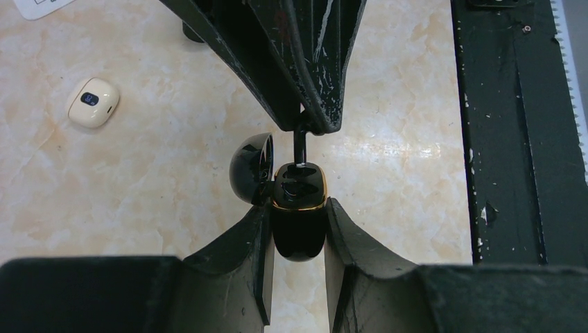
> By how much does the camera's distance to the point at [281, 282] exceed its distance to the point at [177, 299]?
24.8 cm
> How much distance separates the camera from the point at [109, 159]?
31.9 cm
> What is the Euclidean distance between the point at [48, 62] and the point at [281, 282]?
36.9 cm
> What is the Euclidean distance between the point at [109, 159] and the point at [439, 103]?
36.6 cm
> If I'm looking through this camera, how far away is the point at [439, 103]?
33.5 cm
